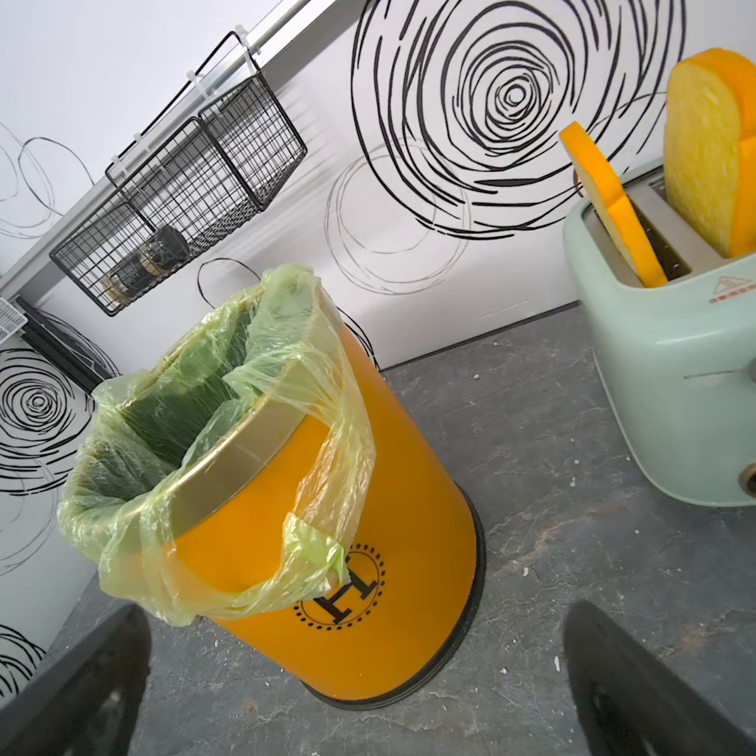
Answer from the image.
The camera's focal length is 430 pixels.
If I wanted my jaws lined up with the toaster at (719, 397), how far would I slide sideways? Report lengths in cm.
20.6 cm right
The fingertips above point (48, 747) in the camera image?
yes
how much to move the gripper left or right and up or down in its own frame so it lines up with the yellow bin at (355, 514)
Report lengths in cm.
0.4 cm left; 8.3 cm down
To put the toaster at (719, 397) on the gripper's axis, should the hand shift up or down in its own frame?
down
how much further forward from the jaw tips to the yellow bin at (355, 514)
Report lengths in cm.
about 12.1 cm
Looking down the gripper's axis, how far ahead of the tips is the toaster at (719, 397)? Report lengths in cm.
about 15.4 cm
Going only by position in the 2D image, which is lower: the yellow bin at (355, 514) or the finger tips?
the finger tips
